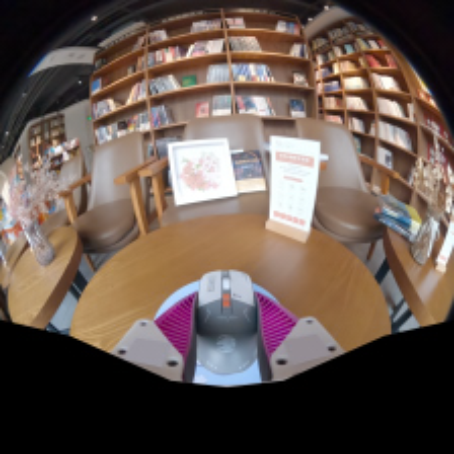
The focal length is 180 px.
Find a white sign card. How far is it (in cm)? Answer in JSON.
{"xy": [201, 171], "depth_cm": 77.9}
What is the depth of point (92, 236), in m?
0.622
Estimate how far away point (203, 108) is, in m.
1.637
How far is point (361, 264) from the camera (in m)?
0.289
